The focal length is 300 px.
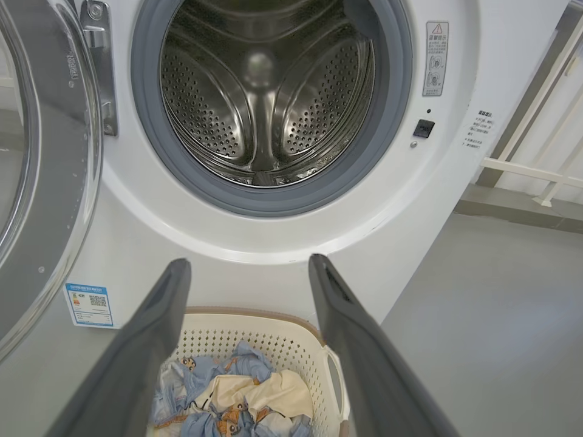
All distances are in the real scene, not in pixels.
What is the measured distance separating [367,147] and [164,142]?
25.3cm

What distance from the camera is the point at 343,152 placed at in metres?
0.409

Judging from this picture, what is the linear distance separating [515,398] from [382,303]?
0.361m

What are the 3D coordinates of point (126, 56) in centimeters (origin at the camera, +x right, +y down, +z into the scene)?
(-17.0, -16.8, 28.4)

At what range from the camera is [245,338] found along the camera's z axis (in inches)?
19.41

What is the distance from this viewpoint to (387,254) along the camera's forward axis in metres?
0.476

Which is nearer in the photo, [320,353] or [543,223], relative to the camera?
[320,353]

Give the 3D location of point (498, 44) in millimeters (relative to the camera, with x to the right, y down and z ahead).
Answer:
(221, -187, 329)

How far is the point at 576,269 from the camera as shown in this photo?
116.4cm

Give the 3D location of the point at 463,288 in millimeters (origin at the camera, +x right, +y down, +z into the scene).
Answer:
(485, 199, 898)

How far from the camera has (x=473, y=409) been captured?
0.579 meters

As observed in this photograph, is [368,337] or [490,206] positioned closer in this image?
[368,337]

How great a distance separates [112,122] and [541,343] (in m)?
1.030

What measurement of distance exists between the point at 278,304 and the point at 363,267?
0.153m

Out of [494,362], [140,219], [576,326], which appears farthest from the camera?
[576,326]

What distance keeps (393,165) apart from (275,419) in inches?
15.16

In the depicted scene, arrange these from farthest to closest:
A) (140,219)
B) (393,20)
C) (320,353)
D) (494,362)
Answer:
(494,362) > (320,353) > (140,219) > (393,20)

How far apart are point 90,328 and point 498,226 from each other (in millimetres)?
1492

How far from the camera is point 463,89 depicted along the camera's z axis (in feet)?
1.169

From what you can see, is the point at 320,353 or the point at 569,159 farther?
the point at 569,159

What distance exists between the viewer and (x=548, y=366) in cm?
72.2

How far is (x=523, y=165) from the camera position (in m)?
1.416

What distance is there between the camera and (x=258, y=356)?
0.460m
